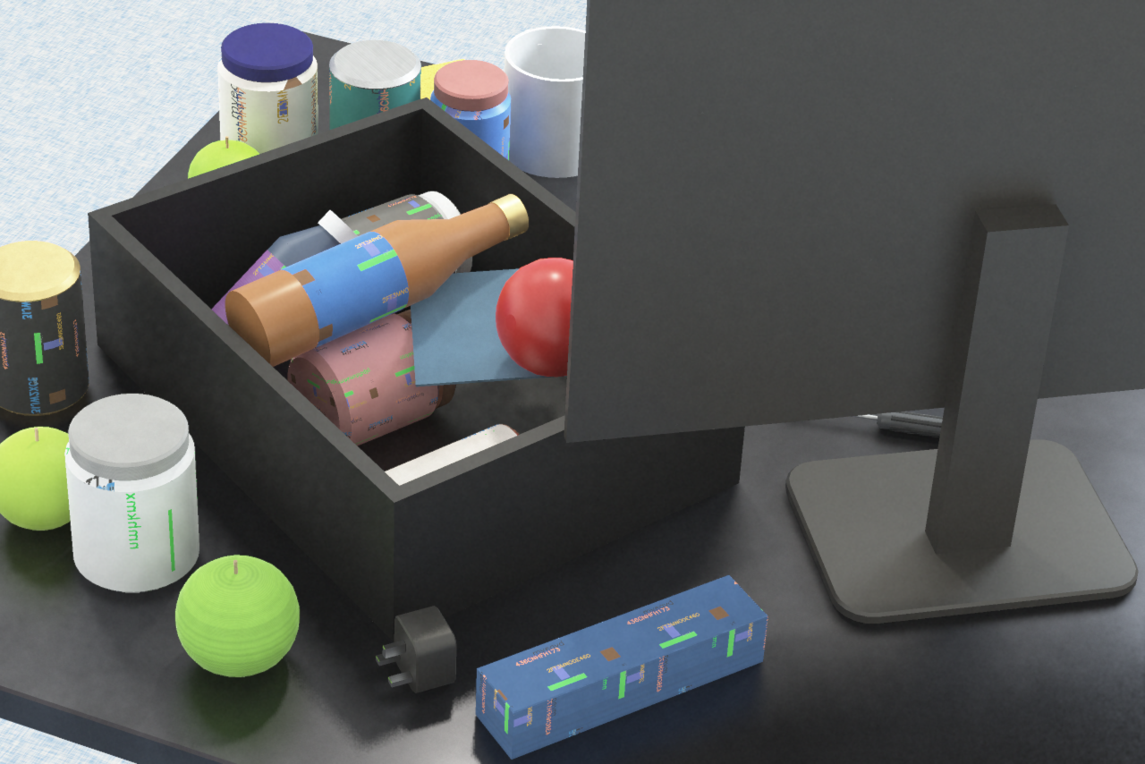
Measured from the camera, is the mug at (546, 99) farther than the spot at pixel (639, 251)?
Yes
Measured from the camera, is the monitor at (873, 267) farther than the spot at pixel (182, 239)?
No
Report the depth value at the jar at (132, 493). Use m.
1.82
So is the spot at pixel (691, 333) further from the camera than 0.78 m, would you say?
Yes
